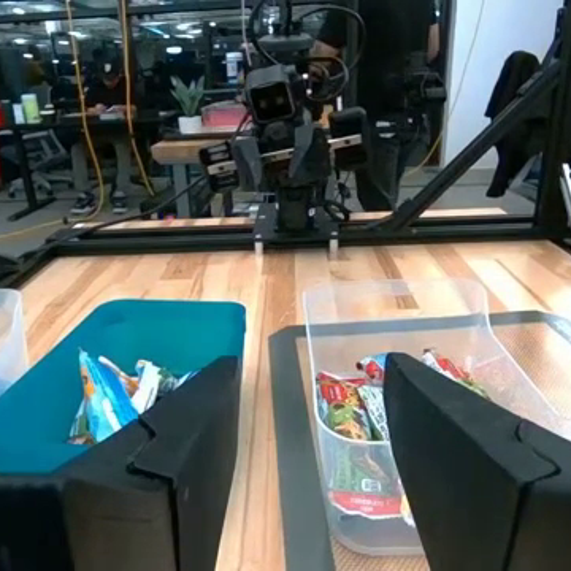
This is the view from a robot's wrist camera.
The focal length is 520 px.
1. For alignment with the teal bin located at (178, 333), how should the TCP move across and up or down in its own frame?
3.5 in left / 5.1 in down.
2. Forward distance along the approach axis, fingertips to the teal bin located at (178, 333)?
11.9 in.
